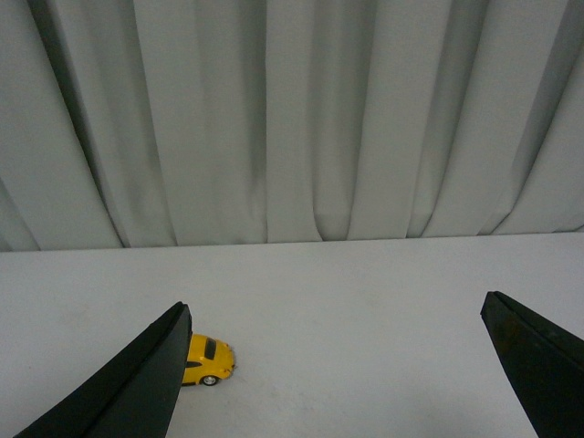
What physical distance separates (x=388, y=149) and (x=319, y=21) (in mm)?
174

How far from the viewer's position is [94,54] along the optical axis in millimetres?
400

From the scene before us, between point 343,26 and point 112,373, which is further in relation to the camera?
point 343,26

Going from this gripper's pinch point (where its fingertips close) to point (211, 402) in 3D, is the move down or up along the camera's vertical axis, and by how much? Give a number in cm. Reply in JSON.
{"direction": "down", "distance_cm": 15.6}

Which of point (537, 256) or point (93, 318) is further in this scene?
point (537, 256)

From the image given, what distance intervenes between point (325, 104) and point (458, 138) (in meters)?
0.180

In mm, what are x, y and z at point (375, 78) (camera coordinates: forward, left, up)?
(420, -96, 168)

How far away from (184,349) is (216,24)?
1.278 feet

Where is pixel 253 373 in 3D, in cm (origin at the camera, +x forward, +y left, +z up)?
(38.7, 4.2, -16.0)

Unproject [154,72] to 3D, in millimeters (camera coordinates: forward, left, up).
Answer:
(410, 156, 171)

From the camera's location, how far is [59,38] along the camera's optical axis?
0.407 m

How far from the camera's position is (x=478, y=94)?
1.420 ft

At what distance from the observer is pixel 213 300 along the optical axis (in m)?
0.481

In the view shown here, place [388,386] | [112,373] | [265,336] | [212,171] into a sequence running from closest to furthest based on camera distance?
[112,373]
[388,386]
[265,336]
[212,171]

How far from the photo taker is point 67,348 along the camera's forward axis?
419 mm

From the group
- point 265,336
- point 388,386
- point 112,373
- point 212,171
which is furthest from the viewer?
point 212,171

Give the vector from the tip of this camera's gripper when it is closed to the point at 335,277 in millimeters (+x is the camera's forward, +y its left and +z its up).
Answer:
(418, -53, -55)

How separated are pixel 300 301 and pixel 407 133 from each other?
255 millimetres

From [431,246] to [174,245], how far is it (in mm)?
411

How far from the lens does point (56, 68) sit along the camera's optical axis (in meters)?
0.434

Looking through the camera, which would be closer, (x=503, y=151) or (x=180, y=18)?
(x=180, y=18)

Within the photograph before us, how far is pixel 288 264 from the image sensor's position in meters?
0.546

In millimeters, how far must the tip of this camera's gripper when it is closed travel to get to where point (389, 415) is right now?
305

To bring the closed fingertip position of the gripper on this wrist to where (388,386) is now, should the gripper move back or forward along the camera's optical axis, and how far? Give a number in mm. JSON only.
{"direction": "forward", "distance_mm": 272}

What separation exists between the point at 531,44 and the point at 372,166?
0.218 meters

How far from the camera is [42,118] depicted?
0.437 metres

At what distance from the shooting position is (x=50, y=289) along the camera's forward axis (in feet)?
1.647
